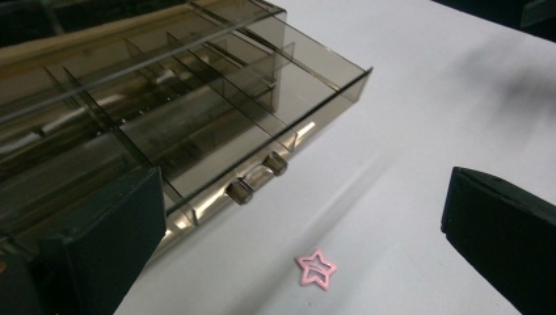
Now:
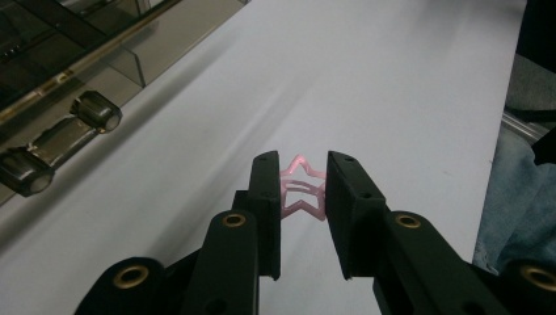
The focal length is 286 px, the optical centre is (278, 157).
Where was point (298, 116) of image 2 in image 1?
[383, 185]
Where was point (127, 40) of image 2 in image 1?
[297, 126]
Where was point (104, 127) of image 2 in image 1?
[278, 173]
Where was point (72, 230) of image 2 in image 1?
[215, 243]
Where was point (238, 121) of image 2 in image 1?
[334, 183]
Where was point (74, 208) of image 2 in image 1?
[217, 228]
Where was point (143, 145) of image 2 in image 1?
[265, 191]
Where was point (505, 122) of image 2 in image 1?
out of view
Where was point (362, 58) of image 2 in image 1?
[441, 144]
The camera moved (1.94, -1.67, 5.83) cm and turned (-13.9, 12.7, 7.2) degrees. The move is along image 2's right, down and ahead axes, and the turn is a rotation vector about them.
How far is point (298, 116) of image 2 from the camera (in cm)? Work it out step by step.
In image 1: (383, 185)
Lens distortion: small
Without the rotation = (383, 185) rotated by (13.9, -12.7, -7.2) degrees = (314, 107)
Disparity in x = 314 - 298 = 16 px
Pixels from centre = 314 - 278 = 36 px
Depth = (focal length * move right - pixels from centre * move ahead) / disparity = (286 * 1.94 - 36 * 5.83) / 16 = (554.84 - 209.88) / 16 = 344.96 / 16 = 21.6 cm
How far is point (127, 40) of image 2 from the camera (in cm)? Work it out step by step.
In image 1: (297, 126)
Lens distortion: small
Without the rotation = (297, 126) rotated by (13.9, -12.7, -7.2) degrees = (223, 53)
Disparity in x = 223 - 127 = 96 px
Pixels from centre = 223 - 278 = -55 px
Depth = (focal length * move right - pixels from centre * move ahead) / disparity = (286 * 1.94 - (-55) * 5.83) / 96 = (554.84 - (-320.65)) / 96 = 875.49 / 96 = 9.1 cm
